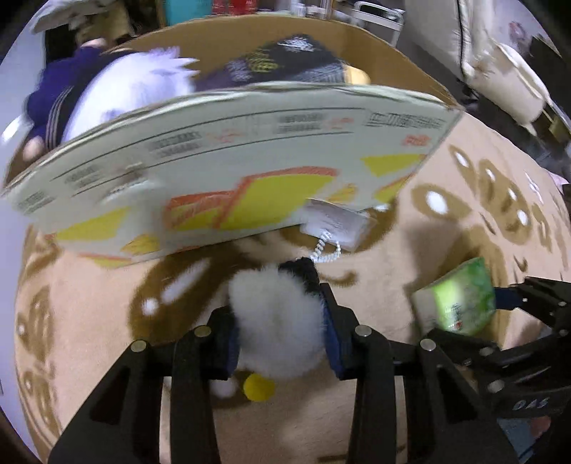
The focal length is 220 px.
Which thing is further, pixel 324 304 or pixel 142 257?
pixel 142 257

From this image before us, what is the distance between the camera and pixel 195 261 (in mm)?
140

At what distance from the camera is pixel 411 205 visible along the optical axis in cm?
17.6

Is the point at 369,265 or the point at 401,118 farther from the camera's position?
the point at 369,265

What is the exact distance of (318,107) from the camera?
0.205 ft

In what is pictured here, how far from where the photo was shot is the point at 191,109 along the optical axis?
0.162 ft

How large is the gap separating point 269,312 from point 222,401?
0.086m

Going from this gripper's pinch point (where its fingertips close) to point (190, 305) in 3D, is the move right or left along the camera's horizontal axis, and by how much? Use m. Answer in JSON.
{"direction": "left", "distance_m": 0.059}

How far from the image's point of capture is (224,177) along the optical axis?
84mm

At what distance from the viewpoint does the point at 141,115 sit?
0.044 meters

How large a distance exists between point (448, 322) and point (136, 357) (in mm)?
171

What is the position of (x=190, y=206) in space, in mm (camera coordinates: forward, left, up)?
(94, 42, 12)

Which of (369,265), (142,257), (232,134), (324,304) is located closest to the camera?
(232,134)

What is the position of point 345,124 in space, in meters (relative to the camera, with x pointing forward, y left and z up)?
(0.073, -0.024, 0.041)

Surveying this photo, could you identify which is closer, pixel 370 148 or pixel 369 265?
pixel 370 148

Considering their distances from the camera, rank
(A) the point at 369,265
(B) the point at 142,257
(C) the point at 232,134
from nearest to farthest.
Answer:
1. (C) the point at 232,134
2. (B) the point at 142,257
3. (A) the point at 369,265

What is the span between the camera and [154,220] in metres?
0.094

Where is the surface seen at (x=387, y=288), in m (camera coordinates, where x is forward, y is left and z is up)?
(0.143, -0.076, -0.040)

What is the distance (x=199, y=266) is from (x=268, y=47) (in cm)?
13.3

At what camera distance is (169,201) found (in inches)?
3.34

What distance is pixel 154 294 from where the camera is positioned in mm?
128

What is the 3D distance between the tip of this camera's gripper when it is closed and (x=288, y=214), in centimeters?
4.6

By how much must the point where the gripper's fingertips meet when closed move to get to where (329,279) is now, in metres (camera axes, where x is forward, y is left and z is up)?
(0.014, -0.032, 0.003)

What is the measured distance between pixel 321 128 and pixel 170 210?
7.3cm

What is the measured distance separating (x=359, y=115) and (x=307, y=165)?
1.27 inches

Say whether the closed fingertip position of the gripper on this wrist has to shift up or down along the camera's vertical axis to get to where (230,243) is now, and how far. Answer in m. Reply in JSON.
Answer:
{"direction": "up", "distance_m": 0.028}

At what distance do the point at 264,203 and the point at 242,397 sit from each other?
0.120 meters
